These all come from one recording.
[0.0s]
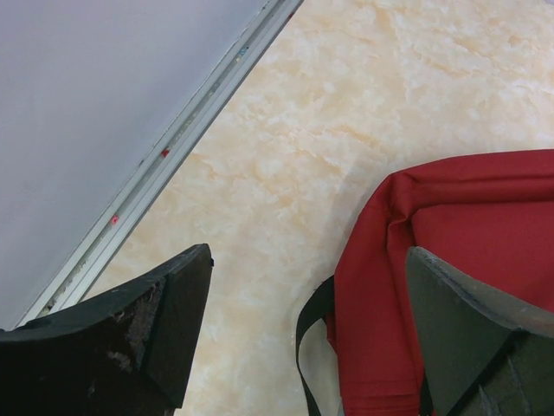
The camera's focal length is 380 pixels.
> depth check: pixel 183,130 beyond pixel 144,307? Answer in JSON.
{"value": true}
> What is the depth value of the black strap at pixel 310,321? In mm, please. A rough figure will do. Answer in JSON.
{"value_mm": 344}
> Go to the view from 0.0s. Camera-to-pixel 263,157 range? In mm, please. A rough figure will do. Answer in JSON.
{"value_mm": 405}
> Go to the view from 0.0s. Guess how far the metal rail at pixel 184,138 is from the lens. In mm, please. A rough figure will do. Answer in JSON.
{"value_mm": 439}
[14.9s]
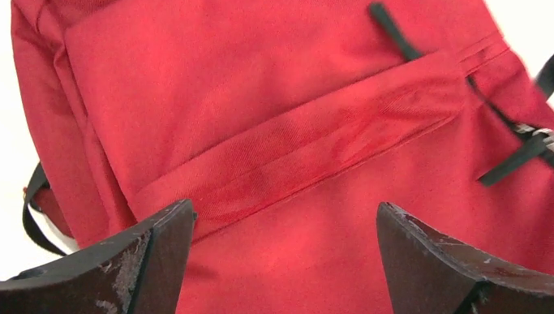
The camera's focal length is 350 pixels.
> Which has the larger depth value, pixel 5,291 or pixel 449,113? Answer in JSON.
{"value": "pixel 449,113"}
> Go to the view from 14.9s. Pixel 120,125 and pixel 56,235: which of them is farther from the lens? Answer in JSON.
{"value": "pixel 56,235"}
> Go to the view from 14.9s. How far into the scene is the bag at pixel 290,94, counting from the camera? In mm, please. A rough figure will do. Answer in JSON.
{"value_mm": 216}
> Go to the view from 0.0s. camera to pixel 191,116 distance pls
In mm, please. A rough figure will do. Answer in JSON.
{"value_mm": 454}
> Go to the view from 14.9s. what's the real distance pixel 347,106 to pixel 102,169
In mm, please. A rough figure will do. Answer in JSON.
{"value_mm": 167}
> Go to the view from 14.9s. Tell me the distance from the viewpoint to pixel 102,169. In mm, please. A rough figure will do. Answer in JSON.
{"value_mm": 236}
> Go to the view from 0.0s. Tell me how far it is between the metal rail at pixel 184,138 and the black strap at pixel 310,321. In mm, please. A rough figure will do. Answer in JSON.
{"value_mm": 249}
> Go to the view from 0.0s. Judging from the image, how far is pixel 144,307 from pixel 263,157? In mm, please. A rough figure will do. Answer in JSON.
{"value_mm": 322}
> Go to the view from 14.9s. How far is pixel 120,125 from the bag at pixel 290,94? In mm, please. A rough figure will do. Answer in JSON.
{"value_mm": 114}
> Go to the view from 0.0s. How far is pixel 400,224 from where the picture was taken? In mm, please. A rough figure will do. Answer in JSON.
{"value_mm": 322}
